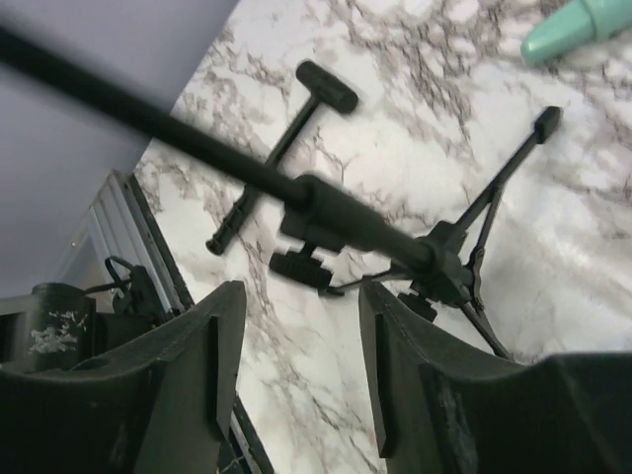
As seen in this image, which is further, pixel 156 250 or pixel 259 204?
pixel 156 250

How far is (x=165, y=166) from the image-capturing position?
1.640 ft

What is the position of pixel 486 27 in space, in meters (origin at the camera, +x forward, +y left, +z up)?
(0.277, -0.121, 0.153)

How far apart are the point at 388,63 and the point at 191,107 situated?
0.281 meters

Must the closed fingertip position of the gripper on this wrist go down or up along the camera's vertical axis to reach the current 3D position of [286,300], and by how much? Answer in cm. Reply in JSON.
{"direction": "down", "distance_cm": 3.3}

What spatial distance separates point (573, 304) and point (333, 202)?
16.7 centimetres

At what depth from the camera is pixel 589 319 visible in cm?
20.7

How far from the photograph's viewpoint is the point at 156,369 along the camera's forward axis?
6.8 cm

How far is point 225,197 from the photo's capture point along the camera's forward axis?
41.3 centimetres

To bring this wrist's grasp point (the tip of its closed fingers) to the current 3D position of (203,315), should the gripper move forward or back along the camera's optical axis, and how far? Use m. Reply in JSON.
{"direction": "back", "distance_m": 0.045}

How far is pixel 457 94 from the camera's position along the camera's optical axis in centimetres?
27.9

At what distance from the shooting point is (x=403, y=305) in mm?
113

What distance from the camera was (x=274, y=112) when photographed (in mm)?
395

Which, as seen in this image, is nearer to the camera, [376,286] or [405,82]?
[376,286]

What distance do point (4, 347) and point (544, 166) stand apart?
424mm

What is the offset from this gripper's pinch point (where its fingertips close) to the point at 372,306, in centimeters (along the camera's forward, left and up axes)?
(-3.3, -2.2, -0.1)

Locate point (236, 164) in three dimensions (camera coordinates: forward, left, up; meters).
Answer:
(0.106, 0.022, 0.020)

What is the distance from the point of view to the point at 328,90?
32.4 cm

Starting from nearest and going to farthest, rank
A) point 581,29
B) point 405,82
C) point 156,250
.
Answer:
point 581,29 < point 405,82 < point 156,250

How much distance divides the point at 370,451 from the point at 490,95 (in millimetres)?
258

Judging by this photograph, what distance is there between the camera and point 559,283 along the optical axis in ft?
0.716

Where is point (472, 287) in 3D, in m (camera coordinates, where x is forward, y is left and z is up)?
(0.205, -0.082, -0.026)

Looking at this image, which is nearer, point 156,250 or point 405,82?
point 405,82

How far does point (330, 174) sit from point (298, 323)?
12.9 centimetres

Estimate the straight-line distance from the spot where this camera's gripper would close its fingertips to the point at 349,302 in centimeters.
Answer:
15.4

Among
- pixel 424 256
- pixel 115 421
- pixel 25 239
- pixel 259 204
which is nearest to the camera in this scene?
pixel 115 421

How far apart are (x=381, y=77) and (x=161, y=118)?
10.65 inches
